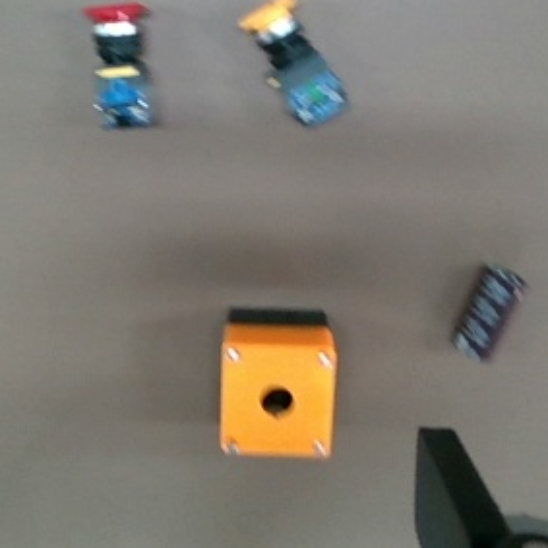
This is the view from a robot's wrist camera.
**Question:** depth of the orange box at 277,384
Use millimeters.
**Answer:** 488 millimeters

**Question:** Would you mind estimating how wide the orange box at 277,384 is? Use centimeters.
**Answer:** 7.6 centimeters

